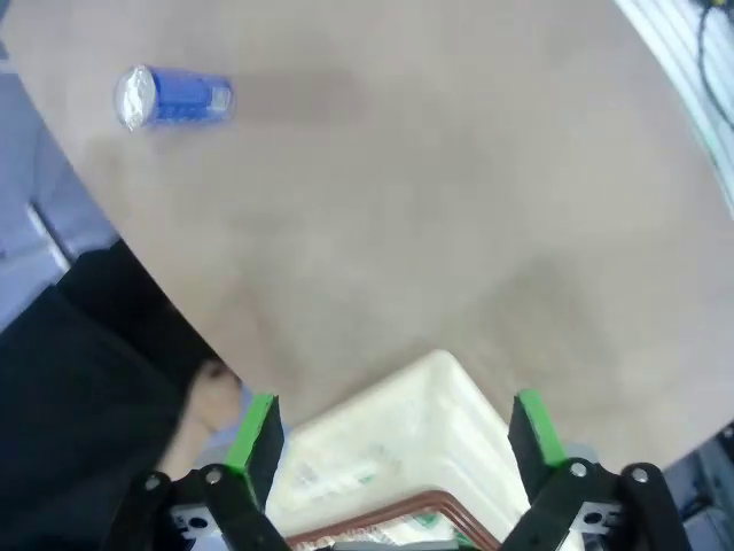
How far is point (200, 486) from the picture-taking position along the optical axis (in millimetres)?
89

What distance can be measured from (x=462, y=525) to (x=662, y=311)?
31.5 centimetres

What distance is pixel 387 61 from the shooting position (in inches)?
13.70

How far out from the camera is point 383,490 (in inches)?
11.41

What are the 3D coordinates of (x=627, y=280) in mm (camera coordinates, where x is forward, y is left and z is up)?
(373, -272, 2)

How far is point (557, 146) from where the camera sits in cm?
34.5

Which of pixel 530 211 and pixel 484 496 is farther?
pixel 530 211

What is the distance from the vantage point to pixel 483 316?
16.43 inches

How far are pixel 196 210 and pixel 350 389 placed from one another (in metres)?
0.272

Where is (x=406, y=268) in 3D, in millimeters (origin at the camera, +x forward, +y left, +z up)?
(415, -41, 15)

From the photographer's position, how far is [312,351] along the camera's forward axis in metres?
0.471

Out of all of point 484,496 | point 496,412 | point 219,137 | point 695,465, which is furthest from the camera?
point 695,465

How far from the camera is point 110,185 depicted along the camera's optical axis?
1.472 ft

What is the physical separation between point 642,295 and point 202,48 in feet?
1.762

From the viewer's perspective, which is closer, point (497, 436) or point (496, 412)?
point (497, 436)

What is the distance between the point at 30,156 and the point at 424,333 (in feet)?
6.815

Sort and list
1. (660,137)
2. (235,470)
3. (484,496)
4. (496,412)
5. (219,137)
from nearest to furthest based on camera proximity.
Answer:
(235,470)
(484,496)
(660,137)
(219,137)
(496,412)

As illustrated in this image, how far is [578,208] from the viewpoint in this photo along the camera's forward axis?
0.361 metres

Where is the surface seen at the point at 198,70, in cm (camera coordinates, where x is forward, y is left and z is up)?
(38.1, 17.9, 22.7)

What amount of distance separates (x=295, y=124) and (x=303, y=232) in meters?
0.110

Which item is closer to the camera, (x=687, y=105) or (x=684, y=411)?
(x=687, y=105)

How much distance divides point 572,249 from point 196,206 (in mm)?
402

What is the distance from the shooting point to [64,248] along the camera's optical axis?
1.600 meters
